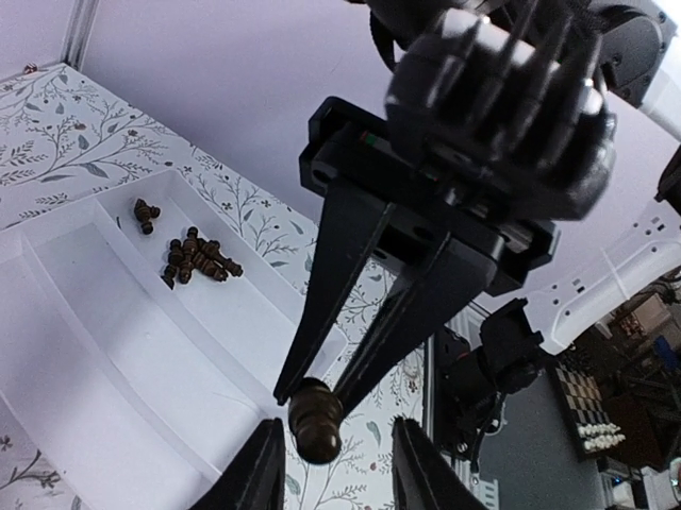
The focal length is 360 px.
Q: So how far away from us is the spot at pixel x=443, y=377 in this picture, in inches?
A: I'd say 16.9 inches.
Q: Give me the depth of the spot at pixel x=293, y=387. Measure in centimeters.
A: Around 11.6 centimeters.
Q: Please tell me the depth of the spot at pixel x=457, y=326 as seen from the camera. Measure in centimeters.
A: Approximately 53.9 centimeters.
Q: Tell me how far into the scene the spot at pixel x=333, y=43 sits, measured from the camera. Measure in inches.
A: Approximately 16.3 inches.
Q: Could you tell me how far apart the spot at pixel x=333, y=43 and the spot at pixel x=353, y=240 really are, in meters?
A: It's about 0.399 meters.
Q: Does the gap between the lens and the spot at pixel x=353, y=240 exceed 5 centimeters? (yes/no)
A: yes
